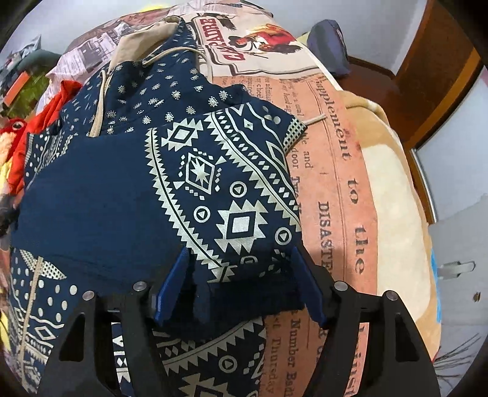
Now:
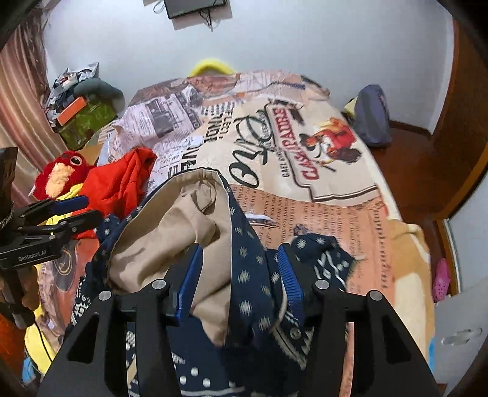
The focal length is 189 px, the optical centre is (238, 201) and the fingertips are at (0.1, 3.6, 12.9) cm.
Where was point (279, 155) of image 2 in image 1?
[202, 50]
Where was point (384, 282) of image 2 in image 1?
[344, 149]
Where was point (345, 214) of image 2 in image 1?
[275, 82]
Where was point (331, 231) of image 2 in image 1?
[257, 95]
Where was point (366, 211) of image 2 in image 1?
[305, 82]
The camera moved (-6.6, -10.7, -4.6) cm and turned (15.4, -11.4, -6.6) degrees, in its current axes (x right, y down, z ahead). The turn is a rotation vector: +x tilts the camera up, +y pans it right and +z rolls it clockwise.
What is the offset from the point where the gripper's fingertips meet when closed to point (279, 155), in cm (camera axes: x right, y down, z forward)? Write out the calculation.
In image 1: (202, 50)
Lens distortion: too large to triangulate
Depth: about 34.9 cm
Right of the camera: about 7.8 cm
Down from the camera: about -8.9 cm
From the fingertips = (right, down, depth) - fingertips = (7.8, -8.9, 34.9) - (0.1, 3.6, 12.9) = (7.7, -12.5, 22.0) cm
Between the fingers? no
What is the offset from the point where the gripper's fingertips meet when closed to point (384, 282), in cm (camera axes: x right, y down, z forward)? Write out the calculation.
In image 1: (344, 149)
Lens distortion: too large to triangulate
Depth: about 18.3 cm
Right of the camera: about 20.0 cm
Down from the camera: about 11.0 cm
From the fingertips = (right, down, depth) - fingertips = (20.0, 11.0, 18.3) - (0.1, 3.6, 12.9) = (19.9, 7.4, 5.4) cm
Between the fingers? no
